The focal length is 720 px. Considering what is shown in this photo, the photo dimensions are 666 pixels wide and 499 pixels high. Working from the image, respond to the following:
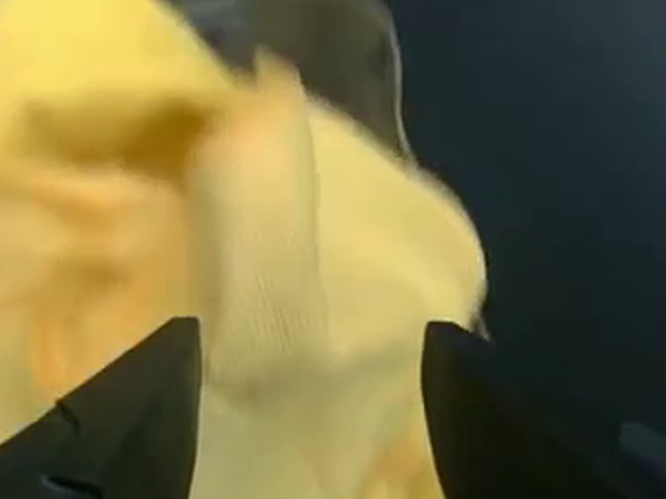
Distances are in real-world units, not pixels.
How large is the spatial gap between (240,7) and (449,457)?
31.9 centimetres

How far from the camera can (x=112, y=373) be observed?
80 millimetres

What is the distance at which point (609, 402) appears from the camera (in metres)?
0.369

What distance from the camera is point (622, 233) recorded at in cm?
39.9

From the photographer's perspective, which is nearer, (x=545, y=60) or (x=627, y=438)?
(x=627, y=438)

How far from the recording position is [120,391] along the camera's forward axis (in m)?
0.075

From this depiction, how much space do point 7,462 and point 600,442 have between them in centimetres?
5.5

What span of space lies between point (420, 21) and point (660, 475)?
366 millimetres

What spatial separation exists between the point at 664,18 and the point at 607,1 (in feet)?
0.125

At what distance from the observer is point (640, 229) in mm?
403

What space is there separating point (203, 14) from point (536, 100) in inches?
7.38

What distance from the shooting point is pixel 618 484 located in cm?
6.6

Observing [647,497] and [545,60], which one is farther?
[545,60]

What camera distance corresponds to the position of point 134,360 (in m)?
0.084

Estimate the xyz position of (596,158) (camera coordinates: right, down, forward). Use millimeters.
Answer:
(141, -50, 408)

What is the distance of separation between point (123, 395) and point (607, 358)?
0.342 m

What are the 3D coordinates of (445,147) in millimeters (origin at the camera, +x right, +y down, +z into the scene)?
(57, -54, 383)

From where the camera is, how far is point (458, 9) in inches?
16.17

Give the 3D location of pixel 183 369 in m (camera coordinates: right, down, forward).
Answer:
(-0.018, 0.014, 0.085)

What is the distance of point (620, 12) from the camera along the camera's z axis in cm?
44.3
